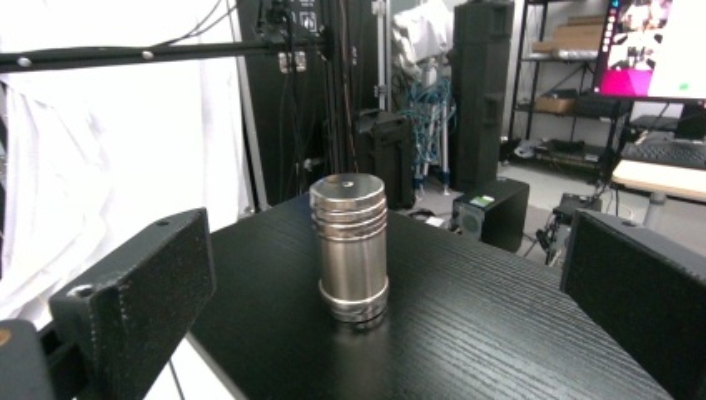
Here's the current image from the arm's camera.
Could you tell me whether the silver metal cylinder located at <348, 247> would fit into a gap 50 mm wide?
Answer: yes
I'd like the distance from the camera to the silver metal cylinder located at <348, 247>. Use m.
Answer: 0.192 m
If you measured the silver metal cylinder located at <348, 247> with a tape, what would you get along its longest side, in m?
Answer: 0.086 m
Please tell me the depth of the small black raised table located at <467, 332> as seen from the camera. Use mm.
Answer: 201 mm
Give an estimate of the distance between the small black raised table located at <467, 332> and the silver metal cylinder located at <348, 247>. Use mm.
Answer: 83 mm
